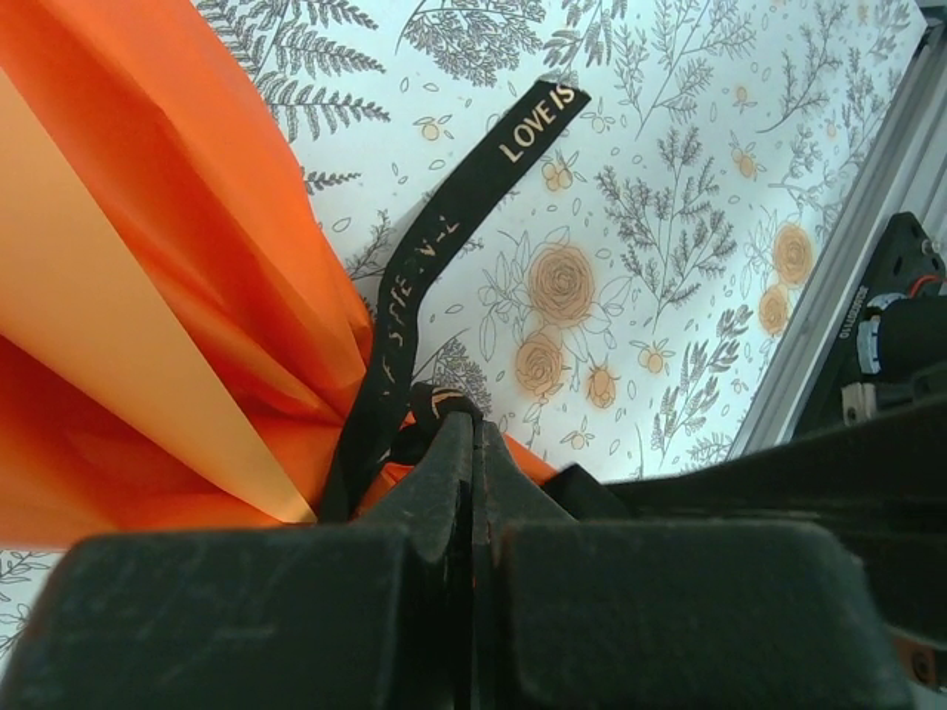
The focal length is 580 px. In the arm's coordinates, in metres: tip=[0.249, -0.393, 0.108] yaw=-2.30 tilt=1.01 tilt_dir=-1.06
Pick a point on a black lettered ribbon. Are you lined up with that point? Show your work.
Black lettered ribbon: pixel (524, 133)
Spot straight below the gripper: (402, 420)
Gap right in the image ≈ 0.073 m
Gap up in the image ≈ 0.130 m
Image right, in the arm's axes = (cos(yaw), sin(yaw)) = (cos(-2.30), sin(-2.30)) = (-0.666, -0.746)
Image up, in the arm's axes = (-sin(yaw), cos(yaw)) = (0.746, -0.666)
Move = gap right × image right + gap up × image up = 0.073 × (-0.666, -0.746) + 0.130 × (0.746, -0.666) = (0.048, -0.141) m
Goal = tip + move = (0.249, -0.393) + (0.048, -0.141) = (0.297, -0.534) m
Distance to move = √(0.048² + (-0.141)²) = 0.149 m
Lined up (within 0.02 m)? 0.149 ≥ 0.02, so no
